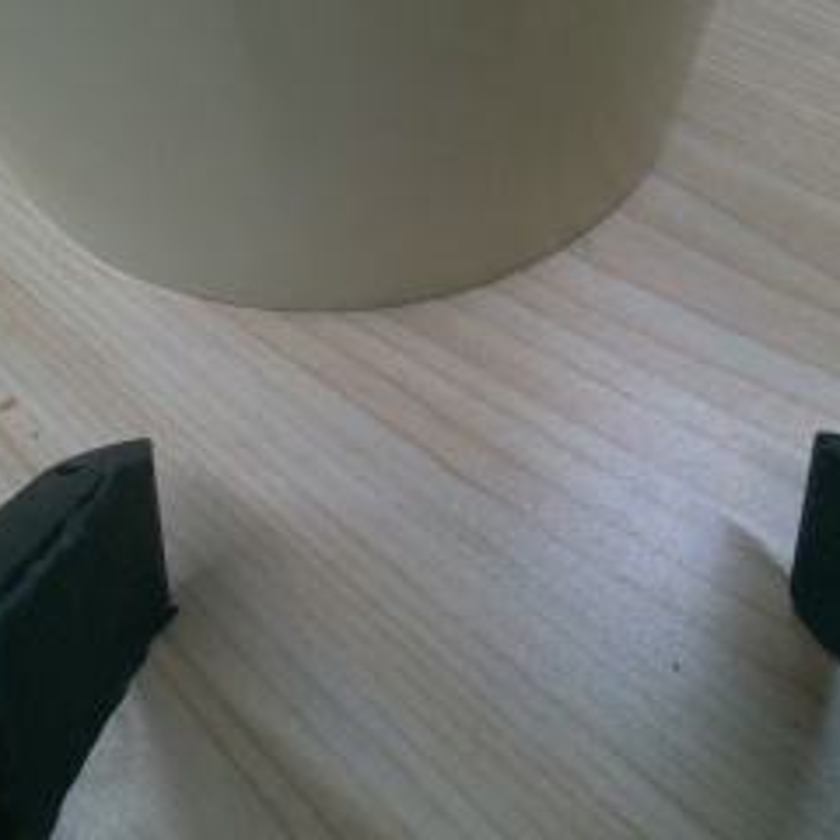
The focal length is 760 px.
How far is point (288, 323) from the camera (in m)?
0.12
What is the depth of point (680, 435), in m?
0.11
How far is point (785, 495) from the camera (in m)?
0.11
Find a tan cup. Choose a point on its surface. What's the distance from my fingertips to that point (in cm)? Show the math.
Where the fingertips would meet: pixel (475, 464), depth: about 11.2 cm
Tan cup: pixel (295, 152), depth: about 9.3 cm
Ahead = object depth - fingertip depth = 9.3 - 11.2 = -1.9 cm
Right of the fingertips: about -2.3 cm
Down from the fingertips: about -3.9 cm
Total distance = sqrt(ahead^2 + right^2 + down^2) = sqrt((-1.9)^2 + (-2.3)^2 + (-3.9)^2) = 4.9 cm
